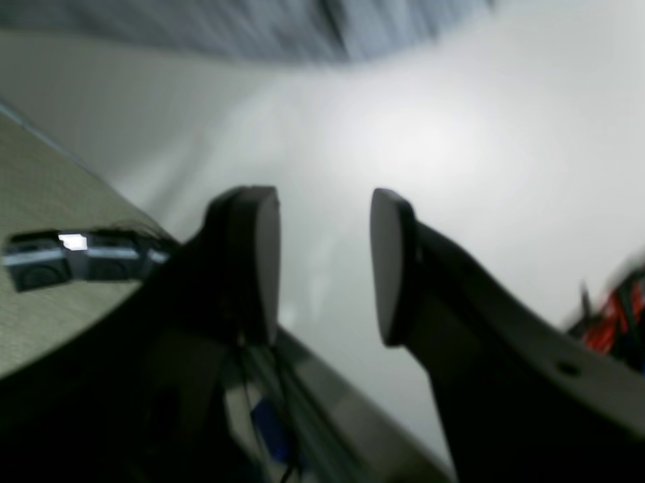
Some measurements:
> How far does the camera sit from the surface at (490, 124)? [millimeters]
314 millimetres
> Need the camera-distance difference: the surface at (523, 227) minus the surface at (349, 145). [millimeters]
154 millimetres
> Tell me which of the surface at (61, 37) and the surface at (609, 142) is more distant from the lens.
the surface at (609, 142)
